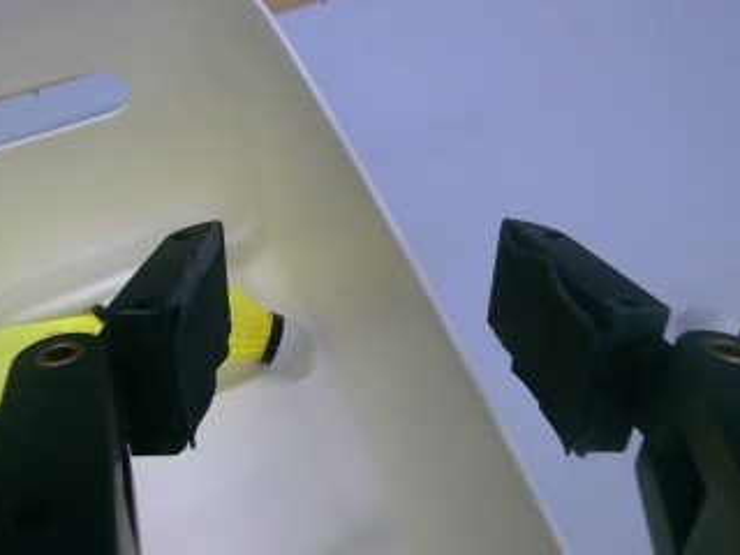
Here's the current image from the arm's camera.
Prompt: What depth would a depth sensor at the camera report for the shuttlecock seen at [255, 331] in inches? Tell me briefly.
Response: Estimated at 9.3 inches.

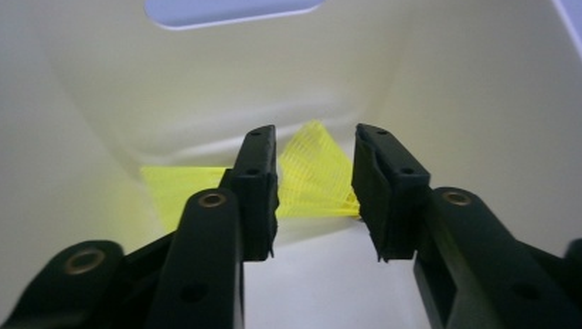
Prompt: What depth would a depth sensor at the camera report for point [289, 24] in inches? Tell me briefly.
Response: Estimated at 6.2 inches.

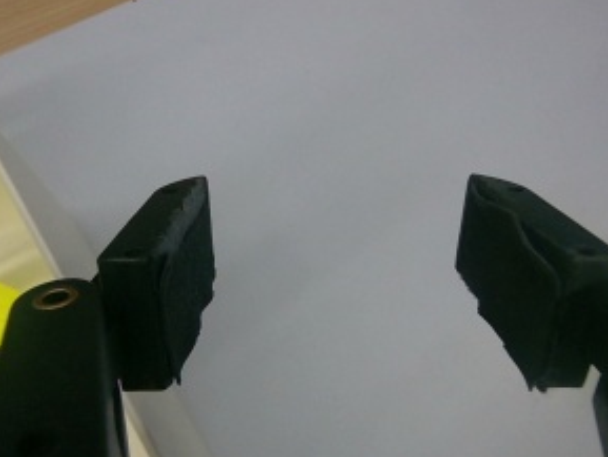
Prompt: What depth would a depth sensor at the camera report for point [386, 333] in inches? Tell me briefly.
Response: Estimated at 10.5 inches.

